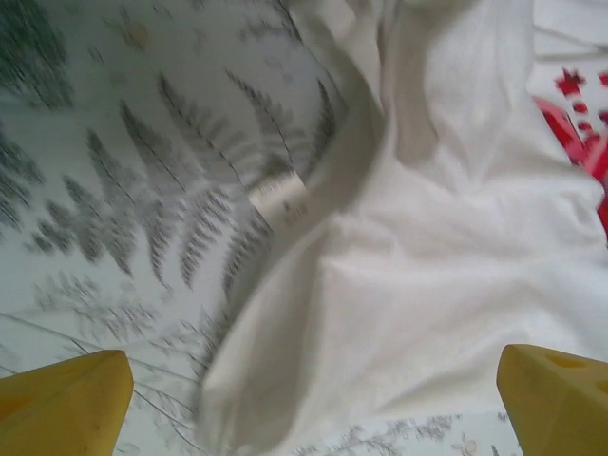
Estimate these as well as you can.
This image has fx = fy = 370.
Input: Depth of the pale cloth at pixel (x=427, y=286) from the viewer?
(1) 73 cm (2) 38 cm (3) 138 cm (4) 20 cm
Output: 4
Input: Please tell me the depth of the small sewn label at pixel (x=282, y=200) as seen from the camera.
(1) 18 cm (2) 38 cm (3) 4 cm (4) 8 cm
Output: 1
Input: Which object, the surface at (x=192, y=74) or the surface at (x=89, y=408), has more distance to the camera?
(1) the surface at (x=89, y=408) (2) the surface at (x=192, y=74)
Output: 2
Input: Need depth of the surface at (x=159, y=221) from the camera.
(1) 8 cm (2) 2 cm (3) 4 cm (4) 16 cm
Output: 4
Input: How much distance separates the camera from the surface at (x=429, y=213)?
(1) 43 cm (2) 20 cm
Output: 2
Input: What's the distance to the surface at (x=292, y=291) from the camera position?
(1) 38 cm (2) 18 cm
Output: 2
